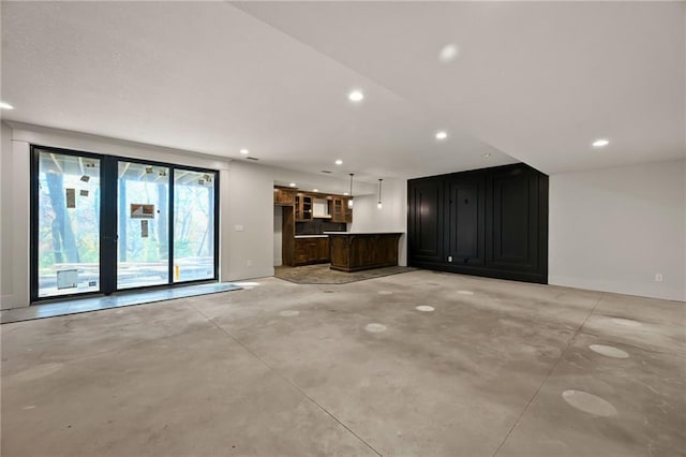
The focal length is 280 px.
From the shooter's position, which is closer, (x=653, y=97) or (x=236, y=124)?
(x=653, y=97)

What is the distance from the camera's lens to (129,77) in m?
2.78

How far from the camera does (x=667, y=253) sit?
4.80m

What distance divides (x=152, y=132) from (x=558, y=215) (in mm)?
7731

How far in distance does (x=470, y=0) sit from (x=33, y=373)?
3940 mm

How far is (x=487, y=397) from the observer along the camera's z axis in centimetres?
194

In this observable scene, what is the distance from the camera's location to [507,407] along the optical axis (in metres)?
1.83

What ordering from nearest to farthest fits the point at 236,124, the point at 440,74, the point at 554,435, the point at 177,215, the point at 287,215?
the point at 554,435
the point at 440,74
the point at 236,124
the point at 177,215
the point at 287,215

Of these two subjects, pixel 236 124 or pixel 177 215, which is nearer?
pixel 236 124

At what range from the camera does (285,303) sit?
4352 mm

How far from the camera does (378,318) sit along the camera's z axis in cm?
365

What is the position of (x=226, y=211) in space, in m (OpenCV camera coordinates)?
(-2.51, -0.36, 6.08)

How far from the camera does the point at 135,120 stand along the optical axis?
3.91 metres

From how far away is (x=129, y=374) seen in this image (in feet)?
7.27

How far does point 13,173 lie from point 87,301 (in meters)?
2.10

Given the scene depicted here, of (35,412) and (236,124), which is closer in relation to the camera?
(35,412)

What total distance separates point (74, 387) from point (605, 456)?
3329mm

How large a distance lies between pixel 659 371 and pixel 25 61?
603cm

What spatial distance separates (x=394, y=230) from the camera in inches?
356

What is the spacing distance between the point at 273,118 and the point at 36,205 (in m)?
3.90

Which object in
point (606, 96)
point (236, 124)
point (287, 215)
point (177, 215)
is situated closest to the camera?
point (606, 96)

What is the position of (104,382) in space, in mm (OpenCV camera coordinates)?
(-1785, 1151, 2109)

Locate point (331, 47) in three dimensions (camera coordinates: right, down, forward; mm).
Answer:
(-72, -1156, 1805)
